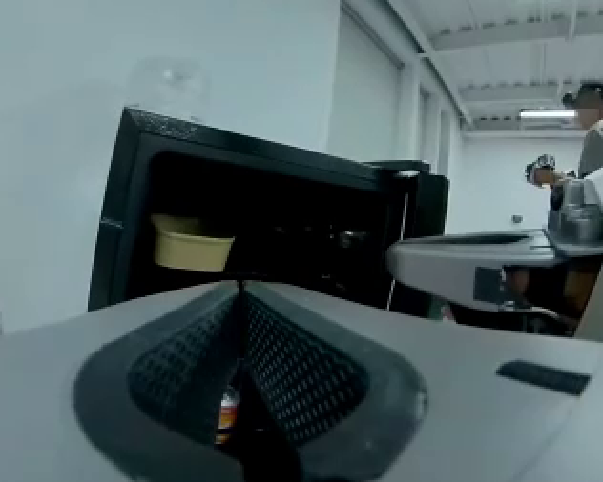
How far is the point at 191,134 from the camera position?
246 mm

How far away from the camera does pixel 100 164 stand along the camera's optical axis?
764mm

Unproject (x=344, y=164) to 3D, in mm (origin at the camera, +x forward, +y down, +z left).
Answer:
(349, -91, -55)

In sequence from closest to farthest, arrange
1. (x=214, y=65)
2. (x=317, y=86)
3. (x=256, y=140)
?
1. (x=256, y=140)
2. (x=214, y=65)
3. (x=317, y=86)

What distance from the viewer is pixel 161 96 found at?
26.72 inches

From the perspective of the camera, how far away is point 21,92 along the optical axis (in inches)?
19.68

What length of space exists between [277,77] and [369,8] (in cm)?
137.2

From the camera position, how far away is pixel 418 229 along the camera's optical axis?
37.8 centimetres

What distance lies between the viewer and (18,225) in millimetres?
625

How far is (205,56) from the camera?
3.039 feet

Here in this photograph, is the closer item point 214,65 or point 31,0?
point 31,0

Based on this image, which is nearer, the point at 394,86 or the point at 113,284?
the point at 113,284

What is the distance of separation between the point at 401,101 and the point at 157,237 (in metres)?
3.205

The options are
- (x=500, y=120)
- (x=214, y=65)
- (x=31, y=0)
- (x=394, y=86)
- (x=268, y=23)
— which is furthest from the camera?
(x=500, y=120)

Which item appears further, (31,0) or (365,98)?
(365,98)

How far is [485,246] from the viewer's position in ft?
0.474

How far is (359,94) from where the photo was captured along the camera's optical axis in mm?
2164

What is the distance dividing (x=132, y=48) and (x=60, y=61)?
258 mm

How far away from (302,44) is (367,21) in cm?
120.0

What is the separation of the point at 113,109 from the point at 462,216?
203.30 inches

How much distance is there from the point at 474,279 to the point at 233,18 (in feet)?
4.346

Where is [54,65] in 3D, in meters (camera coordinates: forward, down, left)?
(0.540, -0.480, 0.733)

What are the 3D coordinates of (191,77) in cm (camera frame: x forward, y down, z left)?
(72.3, -48.7, 32.5)
